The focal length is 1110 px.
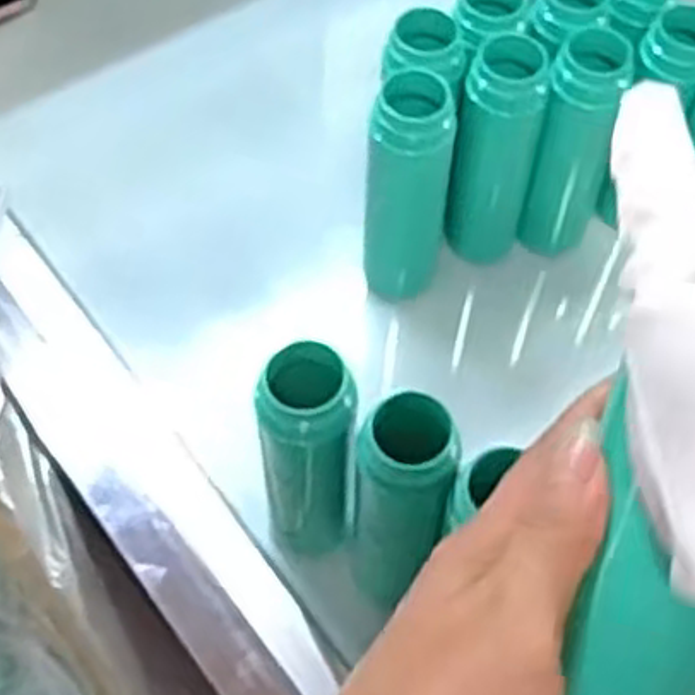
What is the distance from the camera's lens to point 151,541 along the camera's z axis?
58.1 centimetres

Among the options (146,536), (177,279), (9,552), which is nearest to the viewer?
(9,552)

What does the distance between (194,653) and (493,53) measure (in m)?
0.35

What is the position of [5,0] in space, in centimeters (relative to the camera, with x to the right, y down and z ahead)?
(-24.9, -25.4, 81.1)

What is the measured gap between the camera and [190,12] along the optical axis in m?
0.86

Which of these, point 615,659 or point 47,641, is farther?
point 47,641

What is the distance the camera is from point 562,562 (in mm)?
262

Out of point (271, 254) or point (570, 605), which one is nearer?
point (570, 605)

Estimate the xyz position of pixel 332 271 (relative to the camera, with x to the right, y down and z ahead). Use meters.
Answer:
(-0.010, -0.056, 0.810)

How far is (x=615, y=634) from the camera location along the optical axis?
0.857ft

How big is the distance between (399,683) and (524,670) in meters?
0.03

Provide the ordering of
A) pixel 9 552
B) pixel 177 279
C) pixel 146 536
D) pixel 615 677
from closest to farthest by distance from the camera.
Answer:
pixel 615 677, pixel 9 552, pixel 146 536, pixel 177 279

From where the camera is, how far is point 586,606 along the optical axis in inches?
10.40

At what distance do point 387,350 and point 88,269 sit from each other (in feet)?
0.69

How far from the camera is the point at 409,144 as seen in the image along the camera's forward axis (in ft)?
1.94

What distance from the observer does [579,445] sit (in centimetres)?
28.3

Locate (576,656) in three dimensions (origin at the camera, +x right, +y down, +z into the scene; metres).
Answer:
(0.054, 0.072, 0.262)

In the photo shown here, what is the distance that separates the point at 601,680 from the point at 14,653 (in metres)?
0.30

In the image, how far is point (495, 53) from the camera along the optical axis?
0.60 m

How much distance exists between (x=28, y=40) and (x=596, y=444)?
0.66m

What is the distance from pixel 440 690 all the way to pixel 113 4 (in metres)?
0.71

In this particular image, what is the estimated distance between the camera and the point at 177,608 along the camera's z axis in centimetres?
56.2

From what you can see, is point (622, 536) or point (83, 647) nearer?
point (622, 536)
